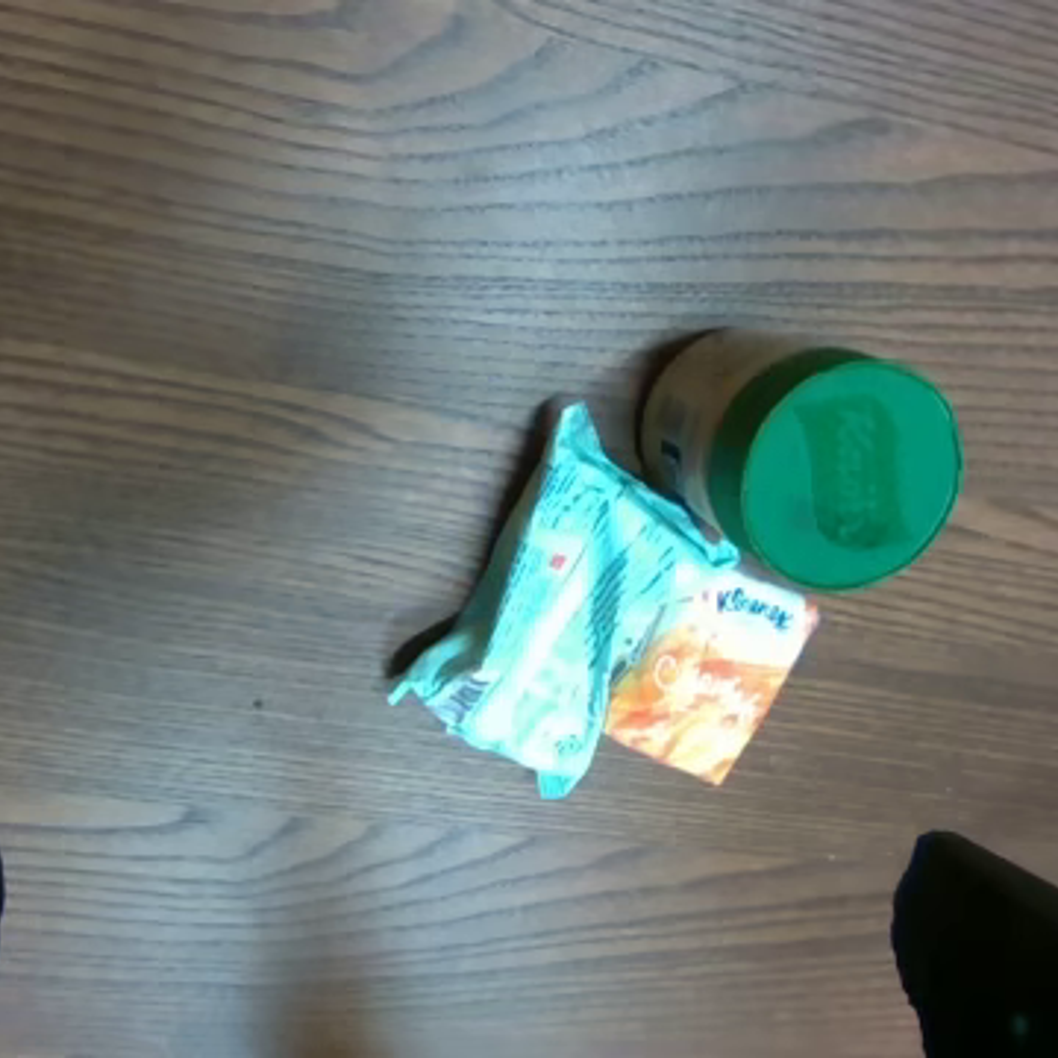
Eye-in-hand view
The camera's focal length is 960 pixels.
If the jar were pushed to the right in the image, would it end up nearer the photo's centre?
No.
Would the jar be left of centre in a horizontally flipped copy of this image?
Yes.
